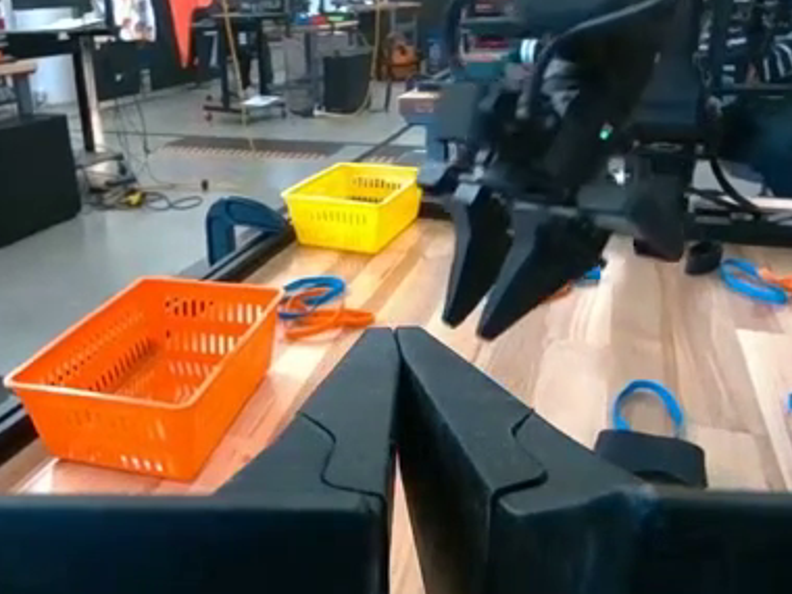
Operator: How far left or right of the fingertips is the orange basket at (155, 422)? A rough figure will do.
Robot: Looks like 4 inches to the left.
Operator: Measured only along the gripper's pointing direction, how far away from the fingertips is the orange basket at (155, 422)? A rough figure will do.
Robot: Roughly 8 inches.
